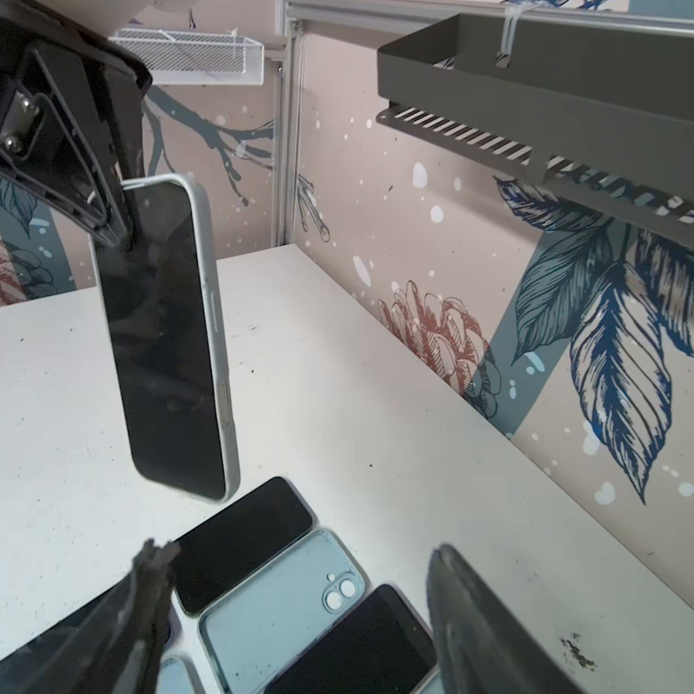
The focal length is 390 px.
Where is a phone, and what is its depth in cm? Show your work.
Position in the image: (160, 336)
Edge pixels: (144, 177), (184, 492)
Size in the image = √((184 − 144)² + (492 − 177)²) = 318 px
Real size ≈ 14.8 cm
Distance = focal length × real size / size in the image = 390 × 14.8 / 318 = 18.2 cm
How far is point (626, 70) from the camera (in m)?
0.313
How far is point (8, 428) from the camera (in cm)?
48.8
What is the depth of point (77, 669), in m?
0.060
